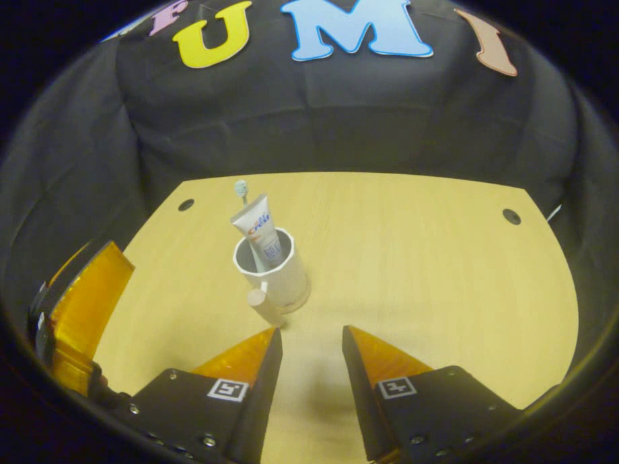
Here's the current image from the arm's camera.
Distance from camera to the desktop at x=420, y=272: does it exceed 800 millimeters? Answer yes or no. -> no
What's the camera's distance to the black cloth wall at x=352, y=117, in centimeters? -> 45.3 centimeters
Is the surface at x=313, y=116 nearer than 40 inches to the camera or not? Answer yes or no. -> yes
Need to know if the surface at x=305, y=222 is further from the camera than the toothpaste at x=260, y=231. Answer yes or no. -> yes
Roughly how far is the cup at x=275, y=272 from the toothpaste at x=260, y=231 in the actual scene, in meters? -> 0.055 meters
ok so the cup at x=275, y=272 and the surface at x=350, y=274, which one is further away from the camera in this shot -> the surface at x=350, y=274
